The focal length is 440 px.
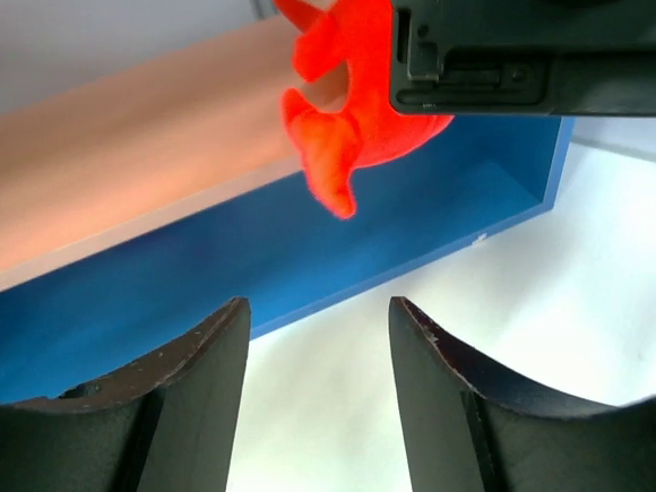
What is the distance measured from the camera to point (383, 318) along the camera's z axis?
0.330m

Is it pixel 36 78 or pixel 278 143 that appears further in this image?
pixel 36 78

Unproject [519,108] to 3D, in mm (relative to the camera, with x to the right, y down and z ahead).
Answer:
(60, -43, 137)

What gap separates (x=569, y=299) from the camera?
12.26 inches

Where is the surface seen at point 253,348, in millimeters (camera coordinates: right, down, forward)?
(-56, 78, 334)

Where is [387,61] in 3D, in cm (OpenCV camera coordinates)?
(2.9, -9.1, 21.8)

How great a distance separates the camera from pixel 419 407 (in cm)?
10.2

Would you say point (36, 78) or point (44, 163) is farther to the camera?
point (36, 78)

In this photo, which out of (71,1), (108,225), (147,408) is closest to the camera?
(147,408)

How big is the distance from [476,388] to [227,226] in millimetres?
361

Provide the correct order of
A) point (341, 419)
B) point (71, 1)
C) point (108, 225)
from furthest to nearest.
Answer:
point (71, 1) > point (341, 419) > point (108, 225)

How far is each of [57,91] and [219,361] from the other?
45.1 cm

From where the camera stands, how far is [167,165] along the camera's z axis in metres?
0.260

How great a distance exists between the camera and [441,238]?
1.169ft

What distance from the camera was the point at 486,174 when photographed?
0.392 meters

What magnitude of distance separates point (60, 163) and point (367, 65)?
20.7 centimetres

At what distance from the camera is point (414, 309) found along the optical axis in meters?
0.128

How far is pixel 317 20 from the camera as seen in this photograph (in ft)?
0.796

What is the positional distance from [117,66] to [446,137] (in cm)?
35.5

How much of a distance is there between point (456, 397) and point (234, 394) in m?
0.071

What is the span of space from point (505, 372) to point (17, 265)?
0.243 meters

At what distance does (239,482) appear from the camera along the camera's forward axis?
27.2 cm

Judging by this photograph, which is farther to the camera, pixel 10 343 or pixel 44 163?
pixel 10 343
